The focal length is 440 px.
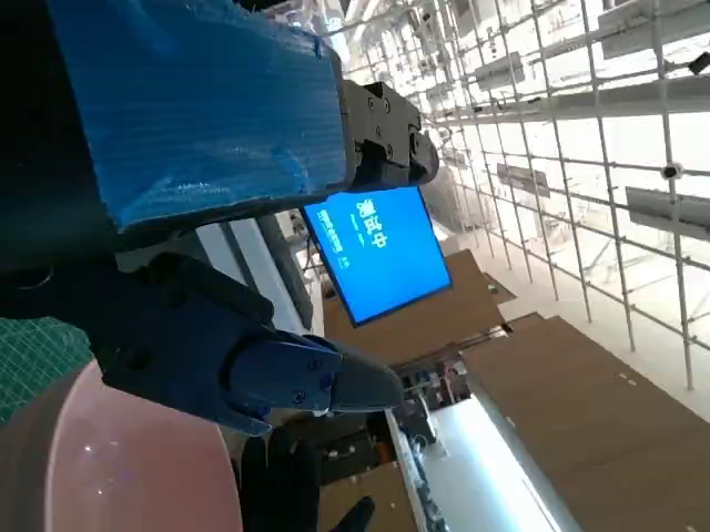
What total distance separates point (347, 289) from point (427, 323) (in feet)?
8.633

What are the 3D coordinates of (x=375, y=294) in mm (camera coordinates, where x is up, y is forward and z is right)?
(-78, 1330, 67)

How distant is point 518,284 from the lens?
15.389ft

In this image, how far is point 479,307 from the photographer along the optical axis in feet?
12.440

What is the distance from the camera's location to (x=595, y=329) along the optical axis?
3.618 metres

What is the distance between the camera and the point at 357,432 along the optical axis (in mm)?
2843

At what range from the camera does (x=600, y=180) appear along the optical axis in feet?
11.623

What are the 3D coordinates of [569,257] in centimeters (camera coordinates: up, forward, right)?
(11.0, 429.9, 214.4)

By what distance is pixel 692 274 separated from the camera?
2960mm

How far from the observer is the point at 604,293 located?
3.750 meters

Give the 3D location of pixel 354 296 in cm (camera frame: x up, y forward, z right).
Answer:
(-8.4, 131.9, 0.3)

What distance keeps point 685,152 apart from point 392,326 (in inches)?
95.46

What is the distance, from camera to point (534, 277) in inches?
185.61

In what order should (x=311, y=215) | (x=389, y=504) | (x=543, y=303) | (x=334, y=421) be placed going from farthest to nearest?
1. (x=543, y=303)
2. (x=334, y=421)
3. (x=389, y=504)
4. (x=311, y=215)

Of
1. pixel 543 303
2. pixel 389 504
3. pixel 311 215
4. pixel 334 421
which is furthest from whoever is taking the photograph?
pixel 543 303

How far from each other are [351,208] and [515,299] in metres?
3.601

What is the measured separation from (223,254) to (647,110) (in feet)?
9.448

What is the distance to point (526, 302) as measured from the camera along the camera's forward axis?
432.6cm

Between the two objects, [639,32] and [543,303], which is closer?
[639,32]

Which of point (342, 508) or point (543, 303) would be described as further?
point (543, 303)

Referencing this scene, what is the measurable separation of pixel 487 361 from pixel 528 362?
0.842 ft

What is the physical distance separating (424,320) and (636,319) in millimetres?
1690
